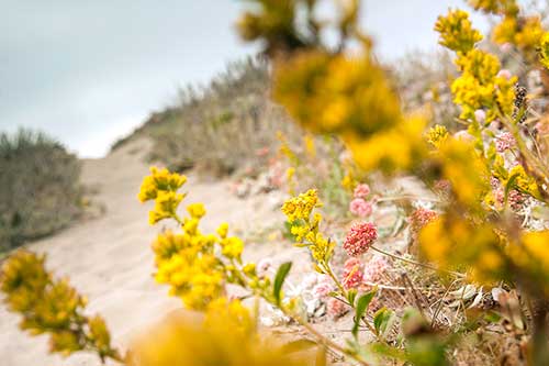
Q: What depth would a depth sensor at the camera report for the yellow flower cluster at <194, 250> in centimetres?
A: roughly 28.8 centimetres
Q: Distance from the pink flower at <360, 239> to the green leaf at <361, 309> in centimetres?
A: roughly 11.2 centimetres
Q: what depth is the pink flower at <360, 239> at
I need it in centimetres.
A: roughly 45.1 centimetres
